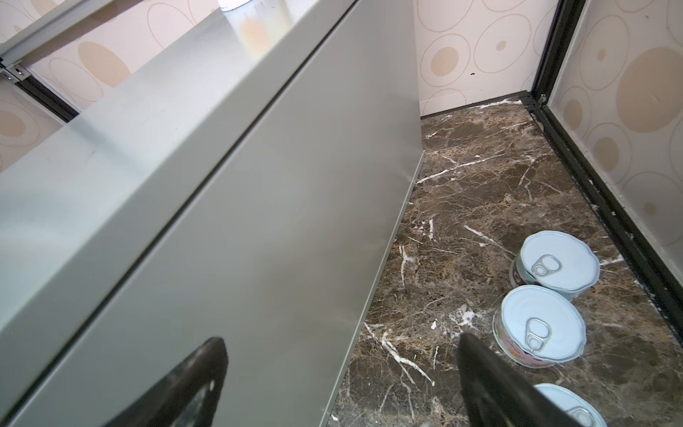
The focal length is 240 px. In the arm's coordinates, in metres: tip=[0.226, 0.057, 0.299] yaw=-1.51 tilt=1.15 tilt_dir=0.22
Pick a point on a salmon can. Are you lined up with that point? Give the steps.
Salmon can: pixel (539, 326)
Spot straight below the gripper: (411, 390)
Gap right in the image ~ 0.153 m
Gap up in the image ~ 0.048 m
Image right, in the arm's axes = (cos(yaw), sin(yaw)) = (cos(-1.51), sin(-1.51)) = (0.061, -0.998)
Image up, in the arm's axes = (-sin(yaw), cos(yaw)) = (0.998, 0.061)
Move = gap right * image right + gap up * image up = 0.153 * (0.061, -0.998) + 0.048 * (0.998, 0.061) = (0.057, -0.150) m
Goal = tip + move = (0.226, 0.057) + (0.057, -0.150) = (0.283, -0.093) m
Distance to move = sqrt(0.057**2 + (-0.150)**2) = 0.160 m
Lined up (within 0.02 m)? 0.160 >= 0.02, so no
